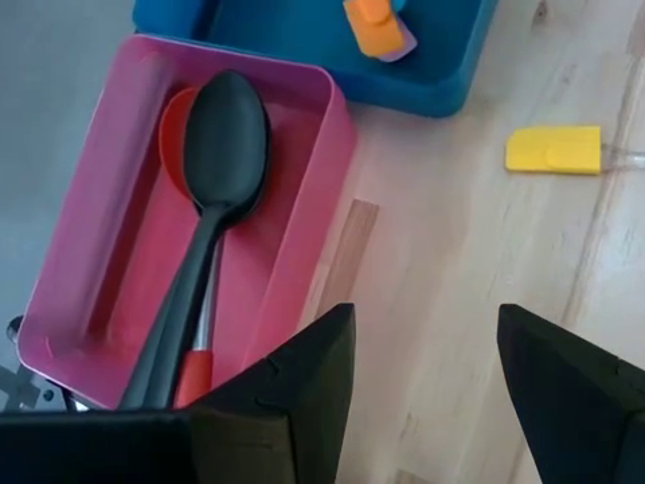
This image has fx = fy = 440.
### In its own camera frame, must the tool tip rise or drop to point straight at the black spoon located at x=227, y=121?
Up.

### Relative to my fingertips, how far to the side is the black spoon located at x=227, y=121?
Left: 5.1 inches.

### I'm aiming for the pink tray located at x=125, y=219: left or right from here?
Left.

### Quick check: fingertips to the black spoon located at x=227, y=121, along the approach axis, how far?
9.2 inches.

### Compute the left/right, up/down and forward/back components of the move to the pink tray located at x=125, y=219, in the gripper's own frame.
Left: 9.2 inches, down: 1.9 inches, forward: 10.0 inches.

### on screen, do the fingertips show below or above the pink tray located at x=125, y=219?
Below.

